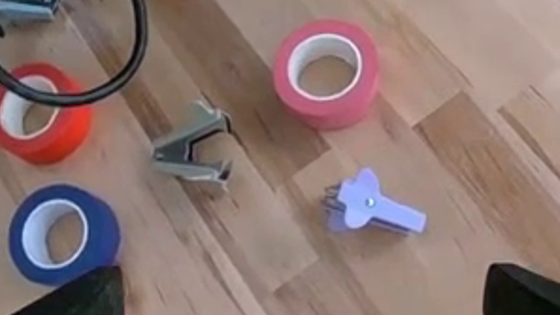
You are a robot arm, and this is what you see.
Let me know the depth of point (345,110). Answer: Point (345,110) is at a depth of 35.7 cm.
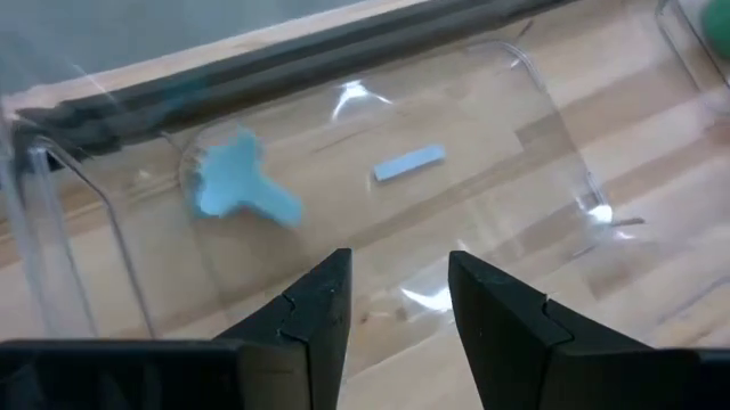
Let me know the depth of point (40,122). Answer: Point (40,122) is at a depth of 17.6 cm.
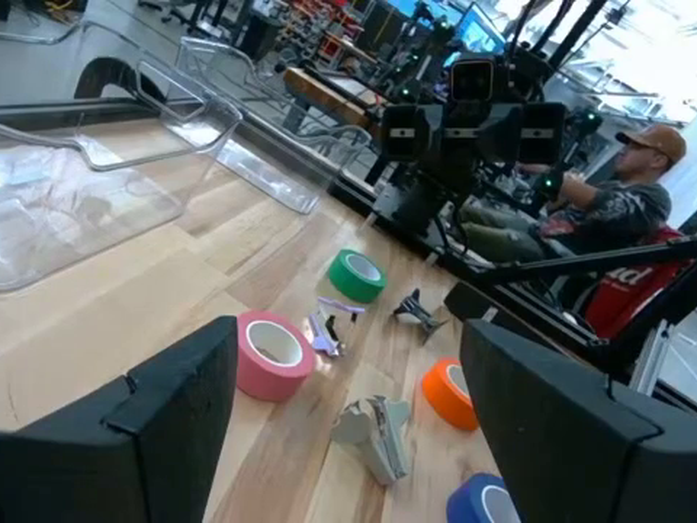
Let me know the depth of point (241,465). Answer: Point (241,465) is at a depth of 25.7 cm.
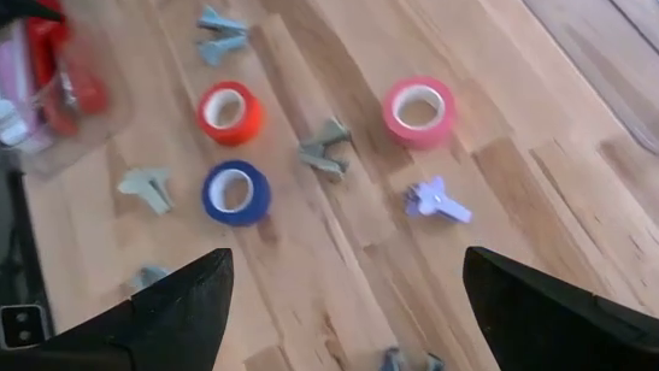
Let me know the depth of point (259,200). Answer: Point (259,200) is at a depth of 36.6 cm.
